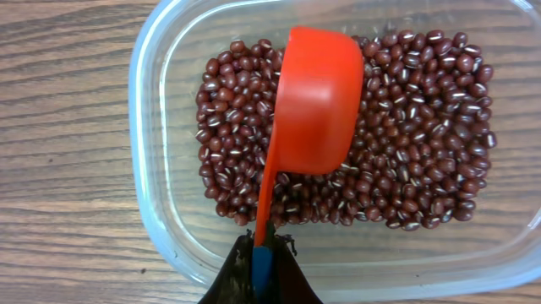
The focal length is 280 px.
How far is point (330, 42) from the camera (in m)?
0.104
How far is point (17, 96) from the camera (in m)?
0.168
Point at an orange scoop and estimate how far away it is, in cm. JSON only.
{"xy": [318, 97], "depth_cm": 9.7}
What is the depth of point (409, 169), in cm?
13.0
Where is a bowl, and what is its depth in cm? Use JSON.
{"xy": [367, 262], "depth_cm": 16.9}
